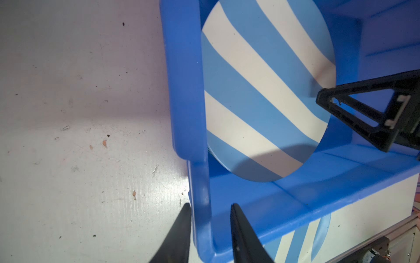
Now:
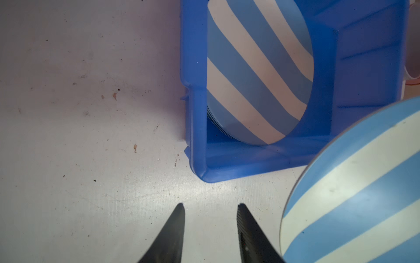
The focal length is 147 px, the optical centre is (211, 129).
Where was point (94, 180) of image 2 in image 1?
[94, 235]
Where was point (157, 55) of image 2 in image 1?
[148, 87]
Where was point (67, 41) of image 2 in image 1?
[40, 91]
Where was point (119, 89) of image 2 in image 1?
[108, 135]
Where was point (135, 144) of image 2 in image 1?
[134, 191]
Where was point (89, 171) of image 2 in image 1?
[87, 227]
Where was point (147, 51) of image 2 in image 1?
[136, 85]
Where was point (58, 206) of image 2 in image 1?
out of view
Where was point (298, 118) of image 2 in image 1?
[318, 140]
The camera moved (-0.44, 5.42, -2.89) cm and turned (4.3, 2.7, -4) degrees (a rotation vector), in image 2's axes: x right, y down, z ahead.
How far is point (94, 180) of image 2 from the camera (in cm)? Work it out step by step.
Same point in image 1: (94, 235)
Lens distortion: small, but non-square pixels can throw off triangulation
Estimated depth ≈ 17.6 cm
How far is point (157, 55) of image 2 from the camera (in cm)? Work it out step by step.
Same point in image 1: (148, 87)
Lens distortion: small, but non-square pixels can throw off triangulation
Estimated depth ≈ 19.0 cm
